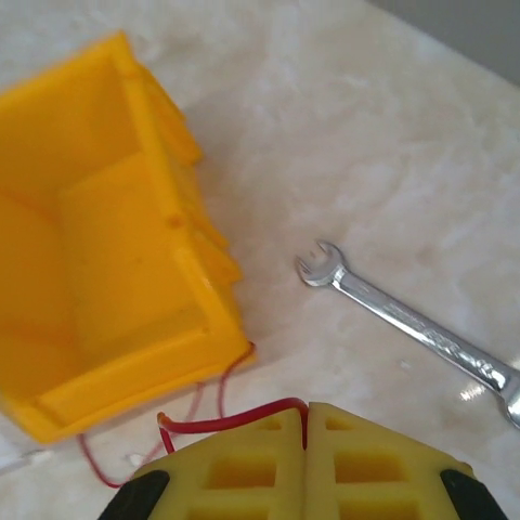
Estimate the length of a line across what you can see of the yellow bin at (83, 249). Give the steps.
True size ≈ 18.2 cm
Opposite edges: (5, 92), (137, 405)
Size in pixels = √((137 − 5)² + (405 − 92)²) = 340 px
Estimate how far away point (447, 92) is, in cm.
25.1
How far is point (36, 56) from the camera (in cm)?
35.4
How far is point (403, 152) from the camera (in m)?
0.25
